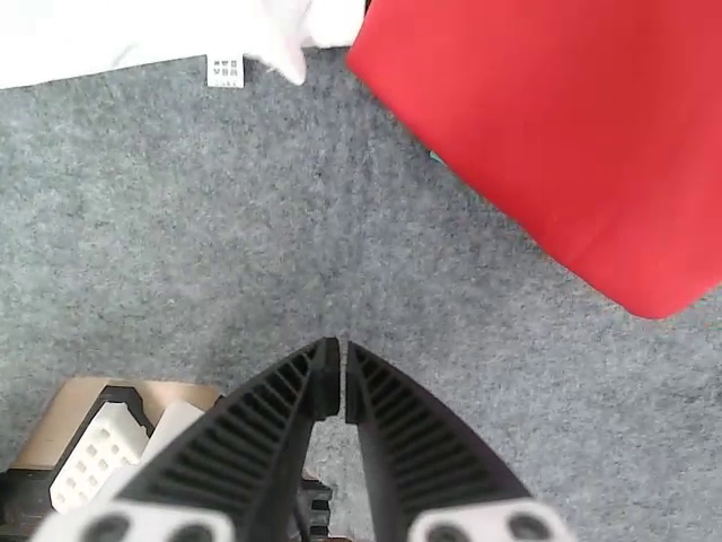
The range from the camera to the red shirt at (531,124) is 6.4 in.
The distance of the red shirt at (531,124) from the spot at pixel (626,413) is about 7.1 in.
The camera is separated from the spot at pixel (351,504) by 10.7 in.
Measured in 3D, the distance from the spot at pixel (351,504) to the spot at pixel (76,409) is 5.8 in.
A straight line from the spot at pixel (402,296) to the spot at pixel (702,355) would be 6.2 in long.
